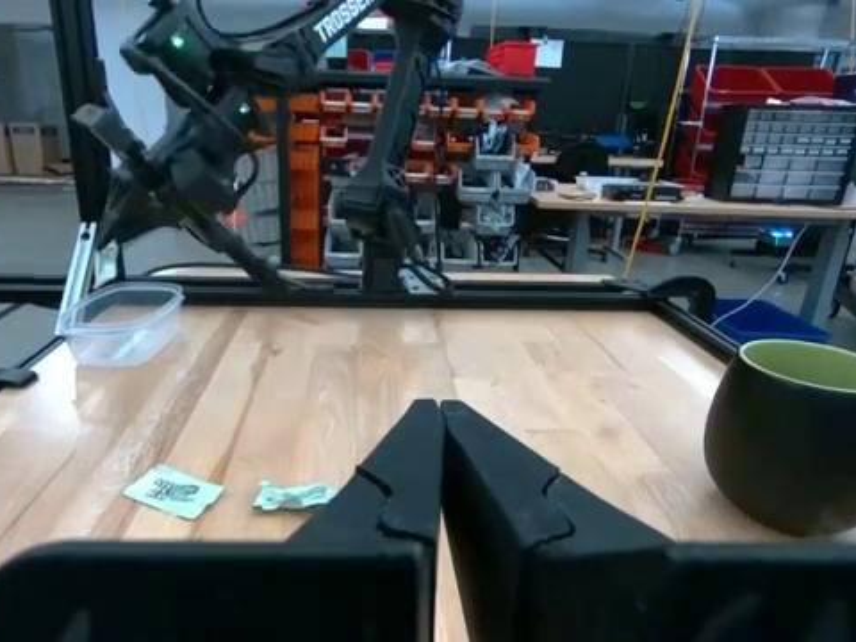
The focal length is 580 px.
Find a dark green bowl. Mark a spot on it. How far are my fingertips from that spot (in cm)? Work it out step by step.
Where the fingertips would meet: at (429, 421), depth ≈ 10.9 cm
Dark green bowl: at (806, 427), depth ≈ 33.1 cm
Ahead = object depth - fingertip depth = 33.1 - 10.9 = 22.2 cm
Right of the fingertips ≈ 24.0 cm
Down from the fingertips ≈ 4.2 cm
Distance = sqrt(ahead^2 + right^2 + down^2) = sqrt(22.2^2 + 24.0^2 + 4.2^2) = 33.0 cm
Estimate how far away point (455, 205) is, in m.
2.32
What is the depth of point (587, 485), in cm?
41.1
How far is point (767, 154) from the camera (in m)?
2.18
